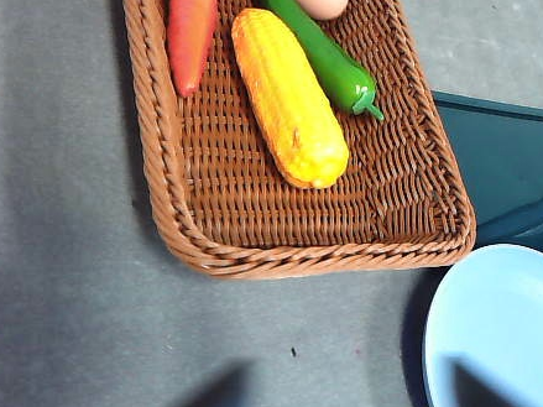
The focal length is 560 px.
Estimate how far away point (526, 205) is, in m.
0.49
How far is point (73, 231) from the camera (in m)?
0.30
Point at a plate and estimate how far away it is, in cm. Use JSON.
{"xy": [538, 360], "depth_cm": 41.7}
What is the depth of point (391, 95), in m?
0.40
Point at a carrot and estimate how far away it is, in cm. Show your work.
Location: (194, 6)
Edge pixels: (169, 12), (217, 19)
Size in pixels = sqrt((217 - 169)^2 + (19 - 12)^2) = 49 px
Real size: about 3.0 cm
Distance = focal length * real size / size in pixels = 560 * 3.0 / 49 = 34.3 cm
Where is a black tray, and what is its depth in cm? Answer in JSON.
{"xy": [538, 179], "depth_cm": 51.0}
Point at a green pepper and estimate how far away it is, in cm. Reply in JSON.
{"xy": [317, 42], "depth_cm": 39.4}
